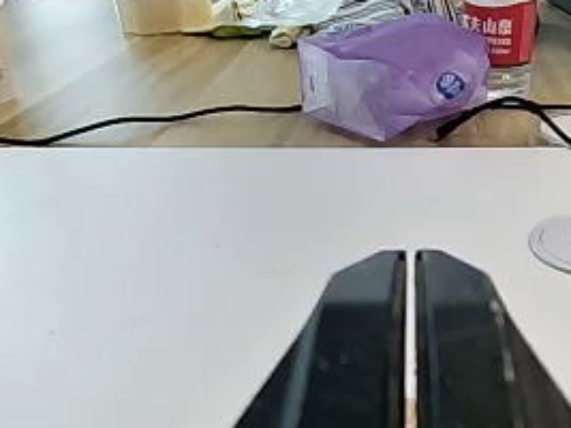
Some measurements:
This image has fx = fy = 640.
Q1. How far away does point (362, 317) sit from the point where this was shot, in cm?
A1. 7.7

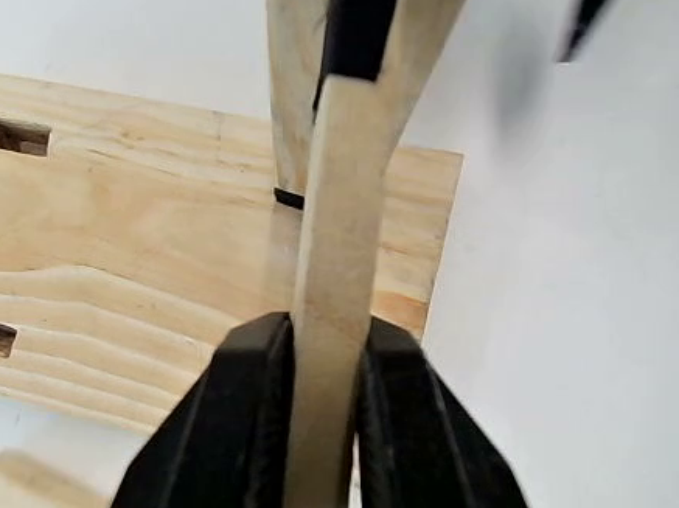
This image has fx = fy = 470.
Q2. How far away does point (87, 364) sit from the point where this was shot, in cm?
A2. 15.2

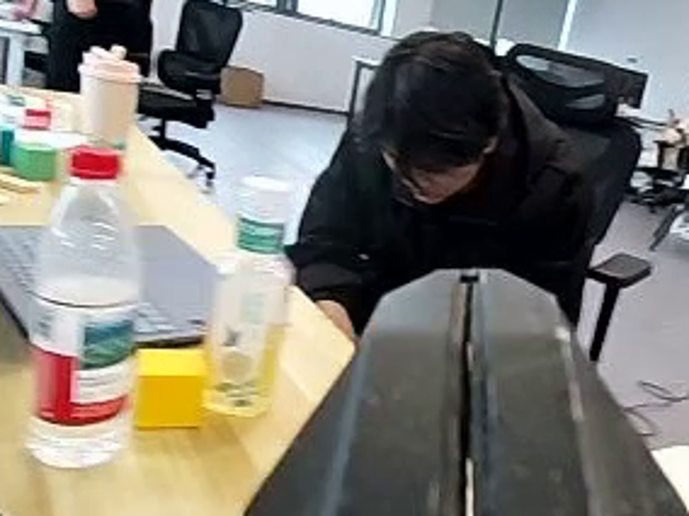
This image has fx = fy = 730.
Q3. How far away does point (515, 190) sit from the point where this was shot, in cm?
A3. 113.7

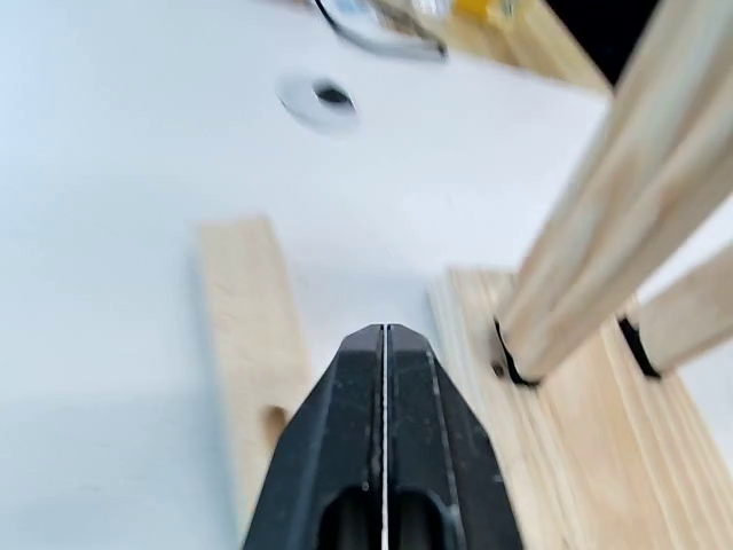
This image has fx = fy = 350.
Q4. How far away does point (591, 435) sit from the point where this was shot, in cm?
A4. 16.4

